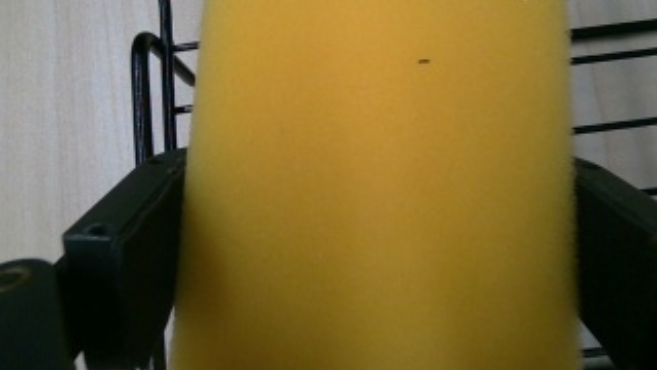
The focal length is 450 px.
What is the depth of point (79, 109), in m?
0.15
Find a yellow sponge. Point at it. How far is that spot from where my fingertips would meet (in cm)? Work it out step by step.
Where the fingertips would meet: pixel (354, 165), depth: about 11.2 cm
Yellow sponge: pixel (376, 270), depth: about 7.6 cm
Ahead = object depth - fingertip depth = 7.6 - 11.2 = -3.6 cm
Right of the fingertips: about 0.1 cm
Down from the fingertips: about 1.6 cm
Distance = sqrt(ahead^2 + right^2 + down^2) = sqrt((-3.6)^2 + 0.1^2 + 1.6^2) = 3.9 cm
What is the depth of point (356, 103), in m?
0.08
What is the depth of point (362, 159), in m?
0.08
